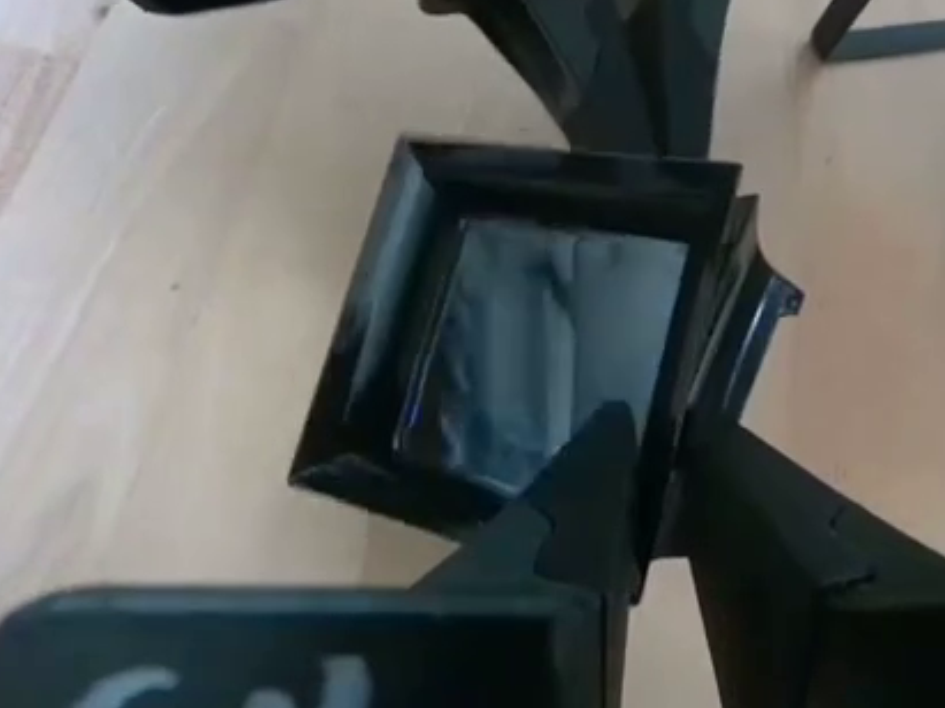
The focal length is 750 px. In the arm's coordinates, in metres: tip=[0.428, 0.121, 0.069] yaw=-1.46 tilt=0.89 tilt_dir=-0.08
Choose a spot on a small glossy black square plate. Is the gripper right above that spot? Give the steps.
Small glossy black square plate: pixel (520, 350)
Where the gripper would land: (656, 455)
Gap right in the picture ≈ -0.020 m
Gap up in the picture ≈ 0.017 m
Picture right, in the arm's axes = (cos(yaw), sin(yaw)) = (cos(-1.46), sin(-1.46)) = (0.111, -0.994)
Picture up, in the arm's axes = (-sin(yaw), cos(yaw)) = (0.994, 0.111)
Move = gap right · picture right + gap up · picture up = -0.020 · (0.111, -0.994) + 0.017 · (0.994, 0.111) = (0.015, 0.022) m
Target = tip + move = (0.428, 0.121) + (0.015, 0.022) = (0.443, 0.143) m
Length of the move = √(0.015² + 0.022²) = 0.027 m
Lined up (within 0.02 m)? 0.027 ≥ 0.02, so no
